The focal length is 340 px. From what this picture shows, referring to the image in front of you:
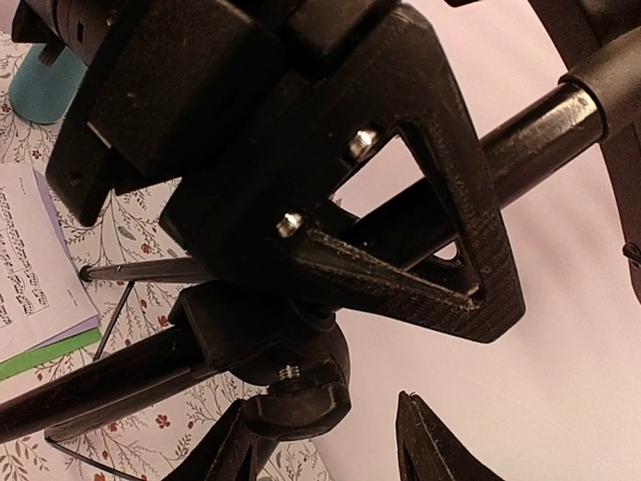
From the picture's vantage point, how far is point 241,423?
0.260 ft

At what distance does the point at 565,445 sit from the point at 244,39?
1.785 feet

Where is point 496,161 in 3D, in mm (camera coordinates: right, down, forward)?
(42, -18, 73)

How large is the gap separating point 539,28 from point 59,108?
71.9cm

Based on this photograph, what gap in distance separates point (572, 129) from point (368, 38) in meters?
0.057

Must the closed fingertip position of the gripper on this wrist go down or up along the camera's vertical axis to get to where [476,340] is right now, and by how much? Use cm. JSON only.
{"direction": "up", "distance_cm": 2.6}

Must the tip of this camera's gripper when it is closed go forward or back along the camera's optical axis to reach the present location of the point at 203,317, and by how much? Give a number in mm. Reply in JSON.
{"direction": "back", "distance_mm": 20}

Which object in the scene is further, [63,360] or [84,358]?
[84,358]

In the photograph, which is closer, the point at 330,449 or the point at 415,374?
the point at 415,374

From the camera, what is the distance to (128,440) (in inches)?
9.96

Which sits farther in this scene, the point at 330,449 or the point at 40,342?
the point at 330,449

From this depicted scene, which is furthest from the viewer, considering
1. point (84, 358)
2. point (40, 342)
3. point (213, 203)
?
point (84, 358)

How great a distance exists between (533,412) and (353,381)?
0.265 metres

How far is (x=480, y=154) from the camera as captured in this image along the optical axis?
0.199ft

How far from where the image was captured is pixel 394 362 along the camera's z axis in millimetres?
450

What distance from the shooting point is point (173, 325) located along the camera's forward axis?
0.085m

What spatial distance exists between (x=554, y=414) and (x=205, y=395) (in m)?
0.456

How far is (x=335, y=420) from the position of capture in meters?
0.076

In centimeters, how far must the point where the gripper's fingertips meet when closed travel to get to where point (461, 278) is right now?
5.7

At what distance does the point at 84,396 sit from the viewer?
0.073 m

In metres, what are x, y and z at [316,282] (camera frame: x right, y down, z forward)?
(-0.001, 0.009, 0.072)

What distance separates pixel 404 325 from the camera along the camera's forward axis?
45.0cm

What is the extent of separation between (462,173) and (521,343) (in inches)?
16.53

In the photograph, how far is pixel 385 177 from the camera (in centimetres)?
48.3

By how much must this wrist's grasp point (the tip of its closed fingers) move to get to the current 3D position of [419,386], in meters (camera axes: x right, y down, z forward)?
(0.133, 0.152, 0.337)

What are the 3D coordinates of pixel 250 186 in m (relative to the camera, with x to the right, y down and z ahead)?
(-0.013, -0.009, 0.060)

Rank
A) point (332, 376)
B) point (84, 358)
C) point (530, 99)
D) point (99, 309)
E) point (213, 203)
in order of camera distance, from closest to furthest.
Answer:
1. point (213, 203)
2. point (332, 376)
3. point (84, 358)
4. point (99, 309)
5. point (530, 99)
